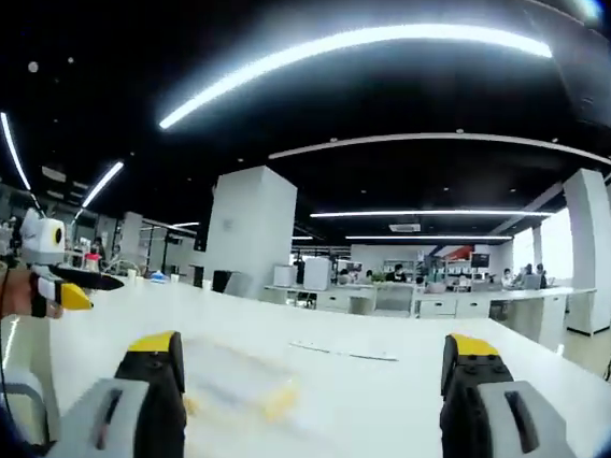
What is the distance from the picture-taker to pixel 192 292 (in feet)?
4.300

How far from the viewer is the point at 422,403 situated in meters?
0.238

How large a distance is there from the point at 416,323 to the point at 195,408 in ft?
3.070

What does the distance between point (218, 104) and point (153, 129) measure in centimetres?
121.3

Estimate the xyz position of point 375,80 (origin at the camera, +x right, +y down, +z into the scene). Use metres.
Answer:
(0.680, -1.488, 1.827)

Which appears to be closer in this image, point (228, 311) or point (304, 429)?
point (304, 429)

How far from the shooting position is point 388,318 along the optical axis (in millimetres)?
980

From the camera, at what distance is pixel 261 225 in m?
3.332

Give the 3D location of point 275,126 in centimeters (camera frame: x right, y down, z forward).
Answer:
(-38.3, -132.2, 270.1)

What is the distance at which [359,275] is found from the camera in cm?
547.3

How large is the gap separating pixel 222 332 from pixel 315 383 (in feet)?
1.234

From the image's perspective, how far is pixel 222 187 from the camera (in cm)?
379.4

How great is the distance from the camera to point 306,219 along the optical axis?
543.7cm

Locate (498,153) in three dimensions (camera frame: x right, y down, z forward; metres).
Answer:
(2.768, -1.150, 2.265)

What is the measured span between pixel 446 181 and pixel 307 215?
3.160 m

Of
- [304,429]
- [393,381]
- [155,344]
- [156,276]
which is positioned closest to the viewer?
[155,344]

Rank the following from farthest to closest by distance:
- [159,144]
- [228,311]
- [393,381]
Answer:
1. [159,144]
2. [228,311]
3. [393,381]

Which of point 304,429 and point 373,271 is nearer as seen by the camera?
point 304,429

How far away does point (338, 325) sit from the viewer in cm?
85.5

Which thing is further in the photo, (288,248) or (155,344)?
(288,248)

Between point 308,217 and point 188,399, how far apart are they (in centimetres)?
521.3

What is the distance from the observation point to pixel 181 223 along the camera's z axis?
5.477 metres

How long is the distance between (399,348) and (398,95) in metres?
2.367
